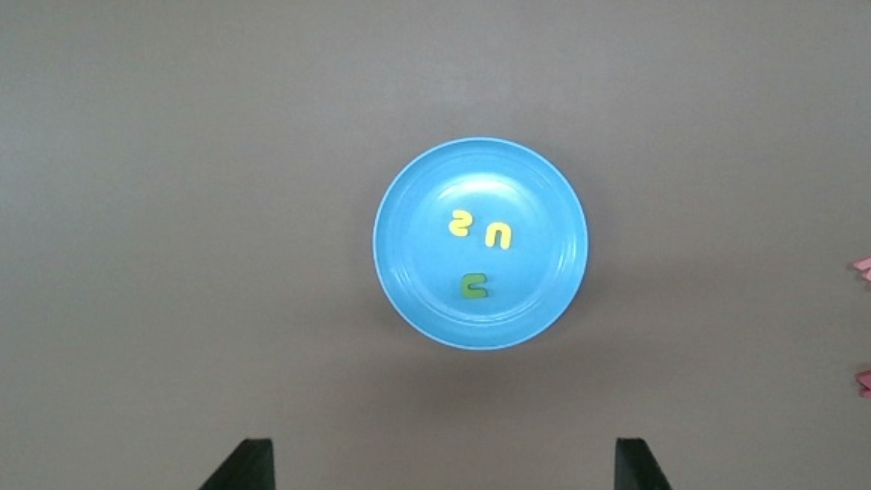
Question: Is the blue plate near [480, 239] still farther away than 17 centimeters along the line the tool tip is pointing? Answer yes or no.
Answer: yes

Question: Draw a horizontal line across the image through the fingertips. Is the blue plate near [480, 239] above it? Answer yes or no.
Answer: yes

